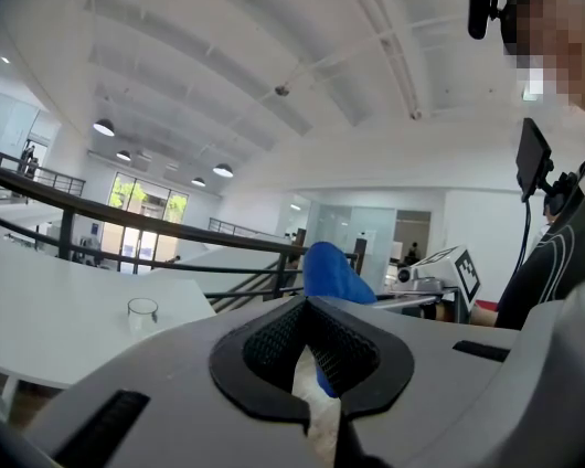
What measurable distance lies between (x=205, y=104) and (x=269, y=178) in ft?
9.56

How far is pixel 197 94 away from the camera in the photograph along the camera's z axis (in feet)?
10.50

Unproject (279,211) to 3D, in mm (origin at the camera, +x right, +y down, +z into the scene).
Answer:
(-391, -688, 5042)

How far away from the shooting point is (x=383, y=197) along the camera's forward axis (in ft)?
14.52

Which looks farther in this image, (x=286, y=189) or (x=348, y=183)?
(x=286, y=189)

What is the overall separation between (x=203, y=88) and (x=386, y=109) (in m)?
4.42

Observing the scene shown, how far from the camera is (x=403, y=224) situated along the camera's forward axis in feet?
14.66

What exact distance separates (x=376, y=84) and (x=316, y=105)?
1475 mm

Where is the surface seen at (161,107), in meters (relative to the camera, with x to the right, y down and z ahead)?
(-4.029, -3.667, 3.466)

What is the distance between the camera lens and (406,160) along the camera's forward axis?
2494mm

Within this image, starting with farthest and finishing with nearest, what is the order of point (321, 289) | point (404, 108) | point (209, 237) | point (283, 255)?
point (404, 108), point (283, 255), point (209, 237), point (321, 289)

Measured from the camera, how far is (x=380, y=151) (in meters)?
2.87

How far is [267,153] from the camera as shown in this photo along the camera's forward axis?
5269 millimetres

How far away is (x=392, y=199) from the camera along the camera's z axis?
435.8cm

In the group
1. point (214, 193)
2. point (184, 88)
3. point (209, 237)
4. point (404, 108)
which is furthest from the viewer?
point (214, 193)

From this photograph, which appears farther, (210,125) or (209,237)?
(210,125)

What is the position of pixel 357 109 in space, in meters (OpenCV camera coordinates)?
(1.426, -2.748, 2.954)

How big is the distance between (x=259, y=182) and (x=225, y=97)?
108.30 inches

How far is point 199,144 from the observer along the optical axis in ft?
17.32

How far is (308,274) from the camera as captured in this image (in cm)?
17.1

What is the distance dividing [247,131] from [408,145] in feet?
14.67

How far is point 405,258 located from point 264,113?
5.76 metres

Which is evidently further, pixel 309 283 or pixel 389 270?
pixel 389 270
